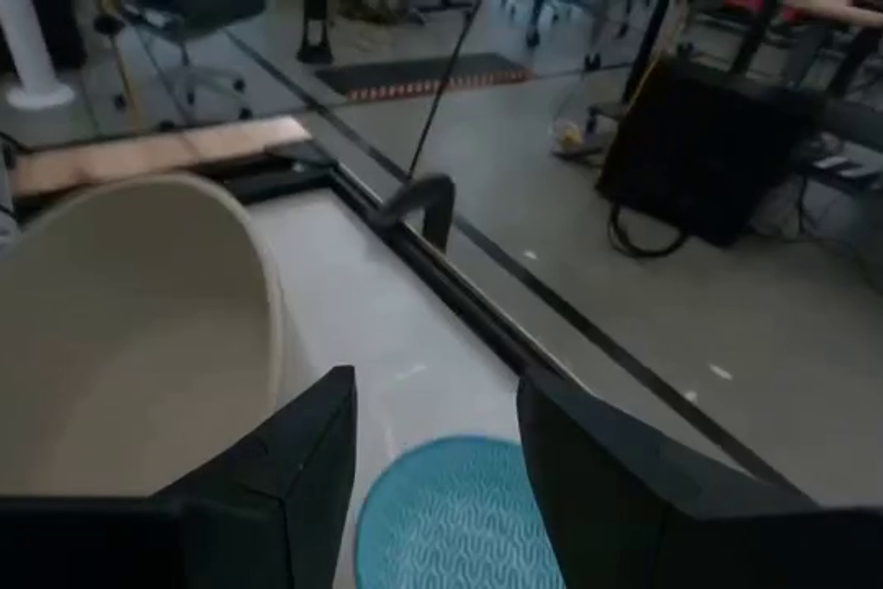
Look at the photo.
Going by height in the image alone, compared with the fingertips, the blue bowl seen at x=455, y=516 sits lower.
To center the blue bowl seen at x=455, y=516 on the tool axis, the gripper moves 0.024 metres to the right and 0.136 metres down.
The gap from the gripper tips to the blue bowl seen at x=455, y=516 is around 0.177 metres.
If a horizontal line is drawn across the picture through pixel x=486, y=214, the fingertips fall below it.
